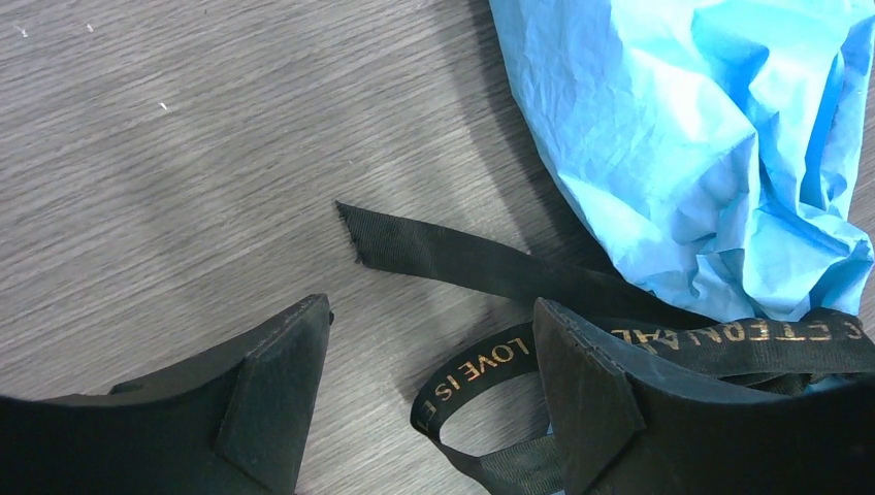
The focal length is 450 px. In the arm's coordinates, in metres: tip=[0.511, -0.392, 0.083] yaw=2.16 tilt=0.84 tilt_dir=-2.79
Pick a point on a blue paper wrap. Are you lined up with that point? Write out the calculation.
Blue paper wrap: pixel (690, 98)
Where the gripper would land if lowered straight down: (398, 282)
Offset right in the picture ≈ 0.079 m
Offset up in the picture ≈ 0.066 m
Picture right, in the arm's axes = (cos(yaw), sin(yaw)) = (cos(2.16), sin(2.16)) = (-0.556, 0.831)
Picture up, in the arm's axes = (-sin(yaw), cos(yaw)) = (-0.831, -0.556)
Move = offset right × picture right + offset up × picture up = 0.079 × (-0.556, 0.831) + 0.066 × (-0.831, -0.556) = (-0.099, 0.029) m
New position = tip + move = (0.511, -0.392) + (-0.099, 0.029) = (0.412, -0.363) m
Distance to move = √((-0.099)² + 0.029²) = 0.103 m
Lined up (within 0.02 m)? 0.103 ≥ 0.02, so no
